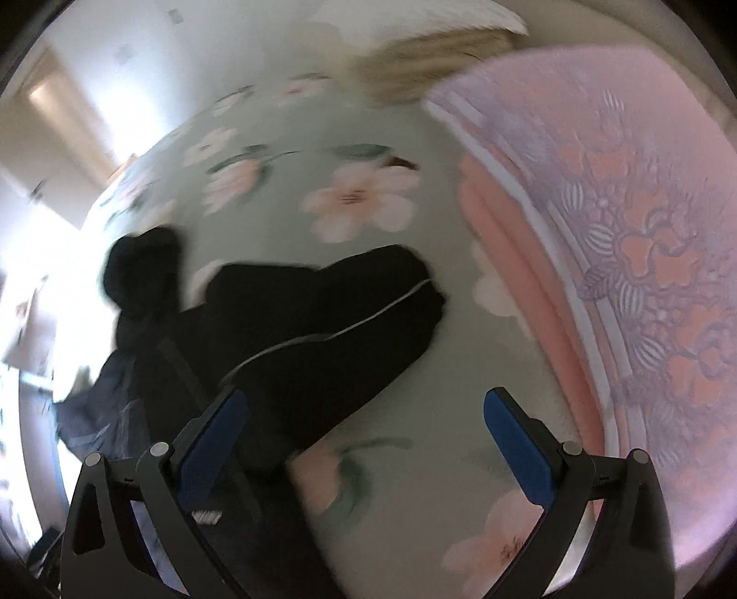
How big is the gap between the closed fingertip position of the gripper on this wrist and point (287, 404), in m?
0.156

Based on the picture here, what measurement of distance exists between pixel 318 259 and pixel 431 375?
0.254 m

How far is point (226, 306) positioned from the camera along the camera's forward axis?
0.294 meters

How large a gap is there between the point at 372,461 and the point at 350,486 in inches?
1.91

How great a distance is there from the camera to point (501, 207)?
0.304 meters

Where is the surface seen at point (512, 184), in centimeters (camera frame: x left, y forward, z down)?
(-15.5, 25.0, -13.0)

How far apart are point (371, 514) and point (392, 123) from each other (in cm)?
75.9

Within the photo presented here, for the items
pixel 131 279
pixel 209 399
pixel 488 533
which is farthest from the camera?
pixel 131 279

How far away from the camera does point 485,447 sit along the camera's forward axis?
0.313 m

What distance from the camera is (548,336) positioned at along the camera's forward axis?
31.1 cm

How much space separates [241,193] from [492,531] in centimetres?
78.5

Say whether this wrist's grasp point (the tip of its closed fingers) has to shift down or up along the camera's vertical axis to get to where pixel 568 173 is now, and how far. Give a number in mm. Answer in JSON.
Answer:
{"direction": "up", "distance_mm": 154}

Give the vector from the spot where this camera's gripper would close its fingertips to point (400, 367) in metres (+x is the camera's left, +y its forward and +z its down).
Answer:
(-0.039, 0.198, 0.035)

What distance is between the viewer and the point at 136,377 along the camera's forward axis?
1.379ft

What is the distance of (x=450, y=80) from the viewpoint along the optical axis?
10.65 inches

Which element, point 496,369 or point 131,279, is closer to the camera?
point 496,369

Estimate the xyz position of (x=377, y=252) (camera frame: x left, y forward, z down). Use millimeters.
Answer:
(-15, 386, -76)

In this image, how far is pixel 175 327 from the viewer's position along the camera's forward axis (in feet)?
1.424

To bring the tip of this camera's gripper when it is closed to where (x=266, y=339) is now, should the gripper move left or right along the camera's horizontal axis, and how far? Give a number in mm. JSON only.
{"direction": "left", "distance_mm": 101}

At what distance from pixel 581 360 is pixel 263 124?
931mm

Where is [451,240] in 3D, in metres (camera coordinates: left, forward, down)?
(-0.136, 0.428, -0.106)

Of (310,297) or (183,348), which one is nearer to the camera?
(310,297)

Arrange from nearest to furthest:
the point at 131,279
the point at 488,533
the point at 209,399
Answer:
the point at 488,533 < the point at 209,399 < the point at 131,279

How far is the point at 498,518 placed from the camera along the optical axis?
0.887ft

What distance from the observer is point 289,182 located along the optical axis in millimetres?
542

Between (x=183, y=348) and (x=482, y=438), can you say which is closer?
(x=482, y=438)

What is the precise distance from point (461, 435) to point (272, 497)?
0.273 metres
